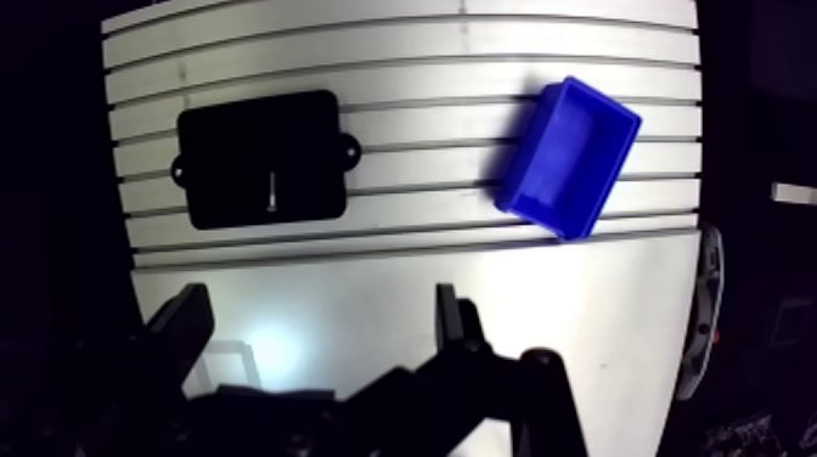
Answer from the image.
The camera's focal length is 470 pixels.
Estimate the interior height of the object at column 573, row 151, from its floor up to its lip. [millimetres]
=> about 71 mm
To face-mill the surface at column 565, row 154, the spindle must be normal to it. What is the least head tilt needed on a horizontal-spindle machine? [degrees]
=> about 88°
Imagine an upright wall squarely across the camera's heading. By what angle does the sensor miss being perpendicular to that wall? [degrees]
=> about 13°
